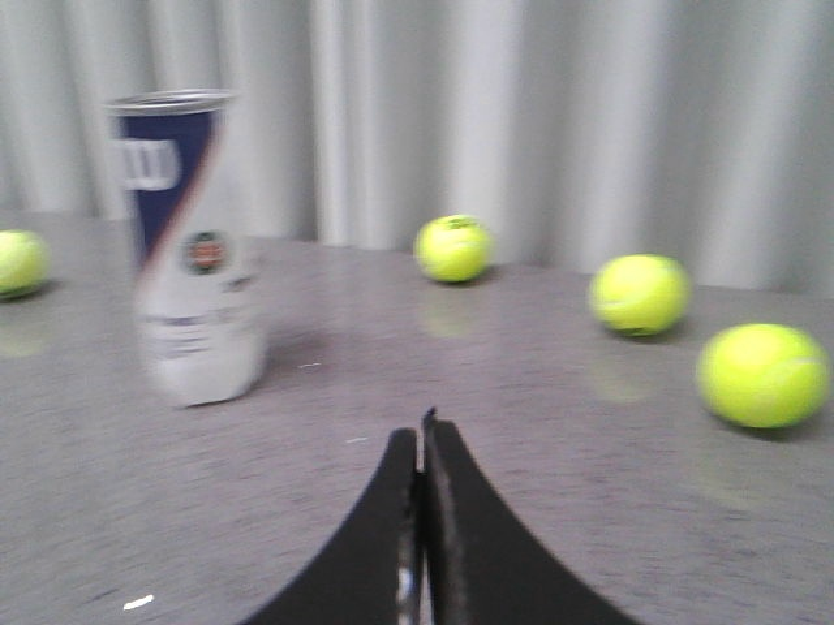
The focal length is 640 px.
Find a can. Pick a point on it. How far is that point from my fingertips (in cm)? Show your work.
Where the fingertips would meet: at (429, 473), depth ≈ 11.7 cm
Can: at (198, 319), depth ≈ 41.8 cm
Ahead = object depth - fingertip depth = 41.8 - 11.7 = 30.1 cm
Right of the fingertips ≈ -14.2 cm
Down from the fingertips ≈ -1.8 cm
Straight-line distance = √(ahead² + right² + down²) = √(30.1² + (-14.2)² + (-1.8)²) = 33.3 cm
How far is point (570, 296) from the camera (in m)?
0.622
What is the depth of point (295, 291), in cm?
65.0
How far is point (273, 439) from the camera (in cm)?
41.9
